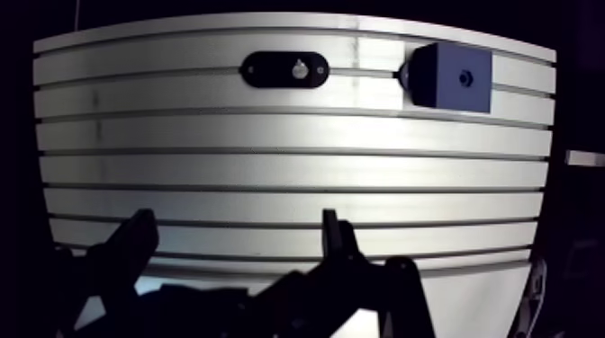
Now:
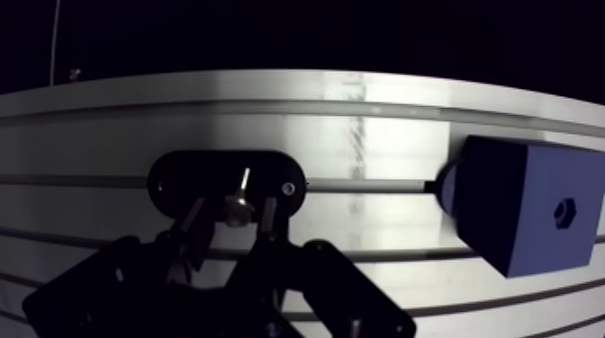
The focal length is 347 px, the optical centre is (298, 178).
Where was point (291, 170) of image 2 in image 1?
[322, 61]
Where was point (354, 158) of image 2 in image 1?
[353, 58]
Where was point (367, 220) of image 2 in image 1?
[361, 91]
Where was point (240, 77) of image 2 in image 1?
[293, 15]
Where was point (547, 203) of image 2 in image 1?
[454, 71]
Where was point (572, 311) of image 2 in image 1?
[506, 175]
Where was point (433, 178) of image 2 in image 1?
[396, 70]
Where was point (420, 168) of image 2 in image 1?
[389, 64]
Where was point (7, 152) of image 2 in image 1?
[129, 59]
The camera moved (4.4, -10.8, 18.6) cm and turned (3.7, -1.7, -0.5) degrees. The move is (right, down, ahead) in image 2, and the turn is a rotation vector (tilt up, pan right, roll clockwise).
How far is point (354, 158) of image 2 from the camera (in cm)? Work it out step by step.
Match in image 1: (353, 58)
Lens distortion: too large to triangulate
Depth by eye ≈ 21.9 cm
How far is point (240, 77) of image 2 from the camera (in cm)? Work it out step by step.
Match in image 1: (293, 15)
Lens distortion: too large to triangulate
Depth by eye ≈ 20.9 cm
